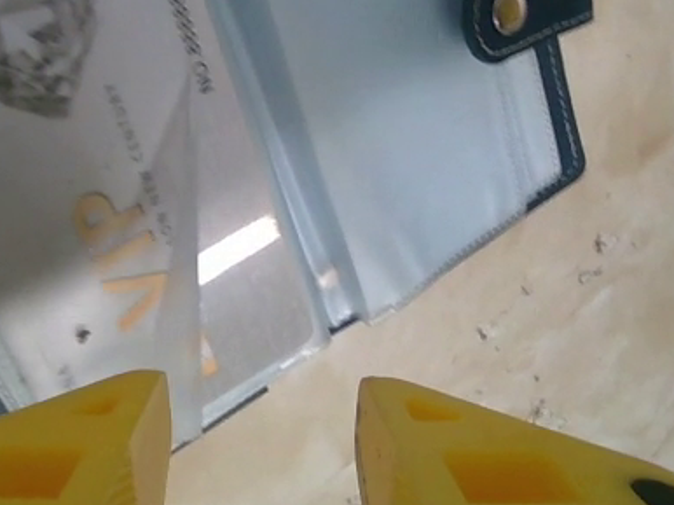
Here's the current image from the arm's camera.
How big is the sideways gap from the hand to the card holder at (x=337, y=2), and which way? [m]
About 0.015 m to the right.

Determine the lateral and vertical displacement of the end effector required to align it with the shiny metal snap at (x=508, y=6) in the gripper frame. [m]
Move the gripper 0.051 m to the right and 0.037 m up.

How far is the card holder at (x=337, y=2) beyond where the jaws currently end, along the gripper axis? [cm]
It's 7.2 cm.

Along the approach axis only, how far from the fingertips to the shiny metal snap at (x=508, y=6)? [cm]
I'd say 7.3 cm.

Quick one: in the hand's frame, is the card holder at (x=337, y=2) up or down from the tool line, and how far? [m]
The TCP, moving up or down in the gripper's frame to center on the card holder at (x=337, y=2), needs to go 0.038 m up.

